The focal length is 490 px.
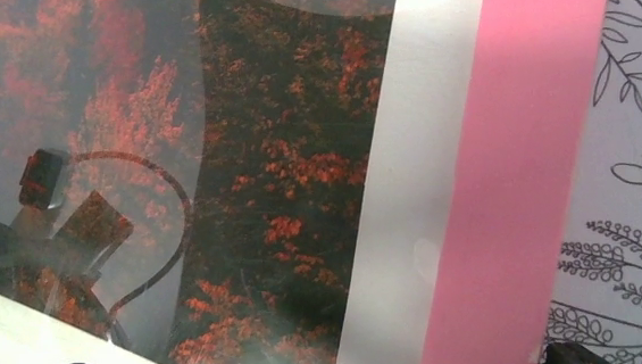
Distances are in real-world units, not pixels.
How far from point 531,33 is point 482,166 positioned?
0.03 metres

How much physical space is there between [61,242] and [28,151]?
3.8 centimetres

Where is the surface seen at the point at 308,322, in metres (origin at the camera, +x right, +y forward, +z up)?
(-0.003, 0.123, -0.036)

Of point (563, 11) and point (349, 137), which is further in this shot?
point (349, 137)

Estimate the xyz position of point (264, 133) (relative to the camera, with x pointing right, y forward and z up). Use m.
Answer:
(-0.016, 0.132, 0.013)

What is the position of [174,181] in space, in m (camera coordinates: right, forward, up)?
(-0.044, 0.144, 0.000)

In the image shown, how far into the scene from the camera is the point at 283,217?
0.419ft

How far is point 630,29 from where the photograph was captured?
0.10 m

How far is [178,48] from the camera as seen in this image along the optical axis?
146 mm

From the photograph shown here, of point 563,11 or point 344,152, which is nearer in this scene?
point 563,11

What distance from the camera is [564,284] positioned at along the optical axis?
10.3cm

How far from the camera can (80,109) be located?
16.4cm

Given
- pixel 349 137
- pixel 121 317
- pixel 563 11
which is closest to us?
pixel 563 11

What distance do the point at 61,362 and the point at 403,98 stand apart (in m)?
0.15

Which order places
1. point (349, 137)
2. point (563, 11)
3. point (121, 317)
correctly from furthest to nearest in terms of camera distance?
point (121, 317)
point (349, 137)
point (563, 11)

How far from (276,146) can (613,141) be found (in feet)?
0.25

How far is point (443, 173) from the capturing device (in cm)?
11.2

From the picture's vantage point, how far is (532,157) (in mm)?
96

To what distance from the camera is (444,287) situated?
0.10 metres

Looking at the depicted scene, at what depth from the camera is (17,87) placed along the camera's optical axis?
18.0 cm

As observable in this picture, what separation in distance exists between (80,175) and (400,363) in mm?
121

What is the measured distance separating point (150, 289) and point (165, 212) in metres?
0.03
